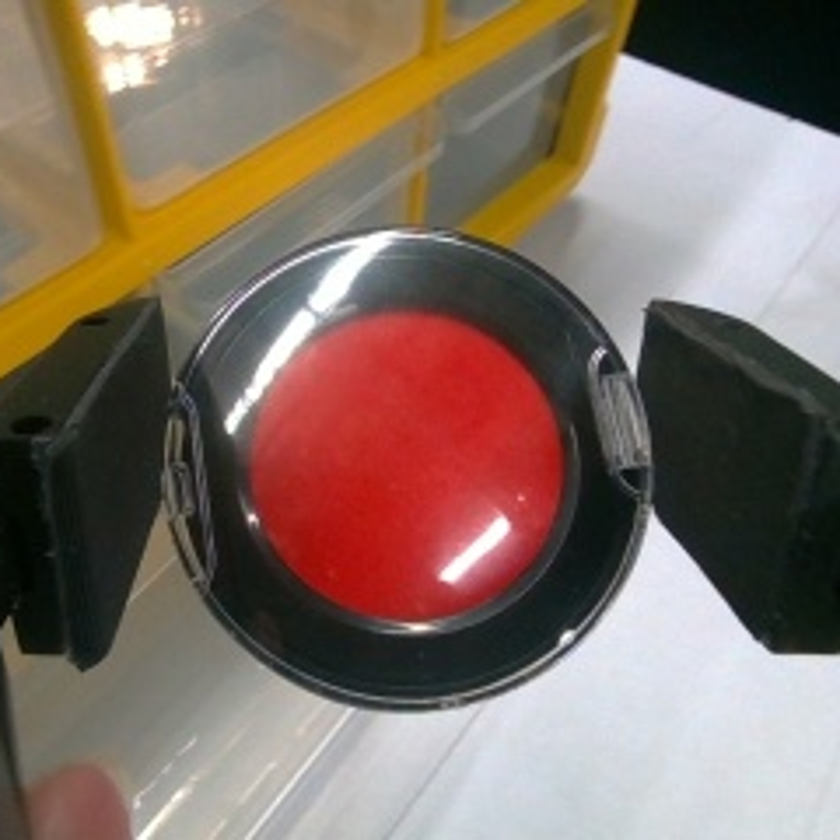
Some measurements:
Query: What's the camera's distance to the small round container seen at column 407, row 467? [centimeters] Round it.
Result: Estimated at 9 centimeters.
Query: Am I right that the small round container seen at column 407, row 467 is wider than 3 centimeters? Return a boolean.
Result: True
